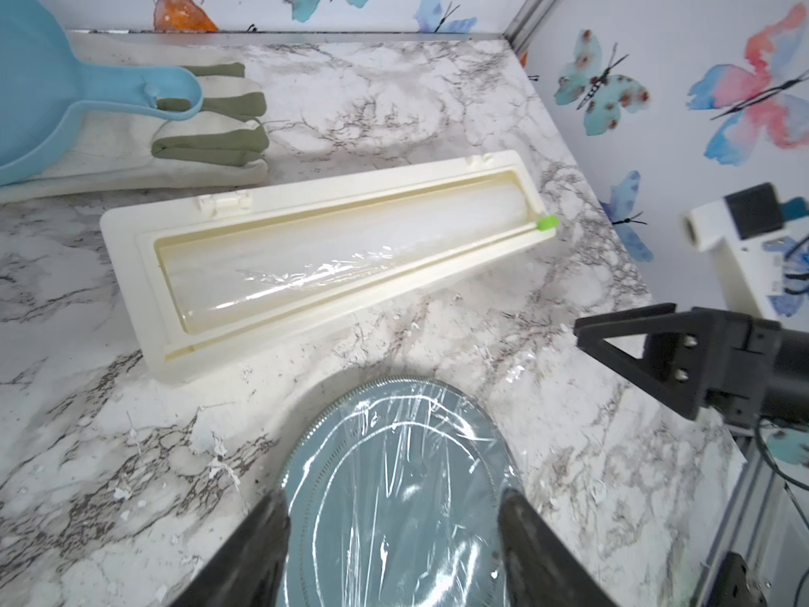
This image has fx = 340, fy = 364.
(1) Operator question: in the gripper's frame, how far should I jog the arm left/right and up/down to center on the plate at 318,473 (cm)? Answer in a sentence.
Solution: Move the gripper 5.1 cm to the left and 12.5 cm down.
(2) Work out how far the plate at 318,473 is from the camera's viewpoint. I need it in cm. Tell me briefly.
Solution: I'd estimate 24.9 cm.
